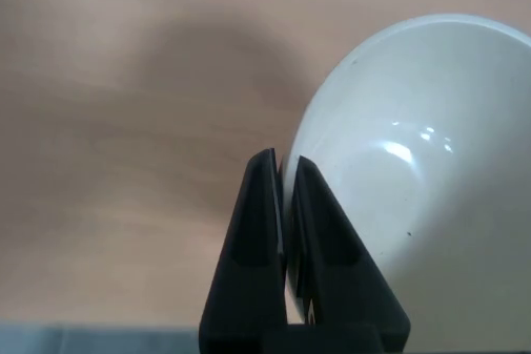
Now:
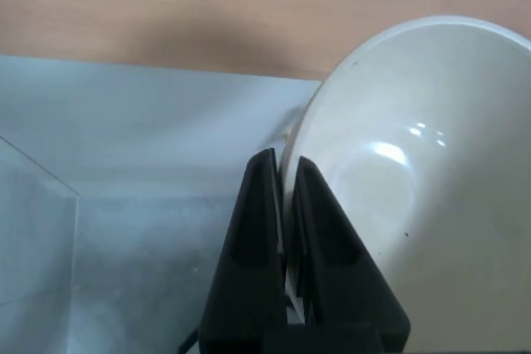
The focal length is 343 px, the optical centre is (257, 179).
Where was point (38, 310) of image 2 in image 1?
out of view
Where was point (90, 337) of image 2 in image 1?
out of view
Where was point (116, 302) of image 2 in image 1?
out of view
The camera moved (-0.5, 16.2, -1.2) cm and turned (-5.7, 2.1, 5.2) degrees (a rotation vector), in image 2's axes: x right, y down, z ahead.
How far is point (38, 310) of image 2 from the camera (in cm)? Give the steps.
In image 1: out of view, so can't triangulate
Estimated depth ~ 66.5 cm
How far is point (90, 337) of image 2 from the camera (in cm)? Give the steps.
In image 1: out of view, so can't triangulate
Estimated depth ~ 81.4 cm
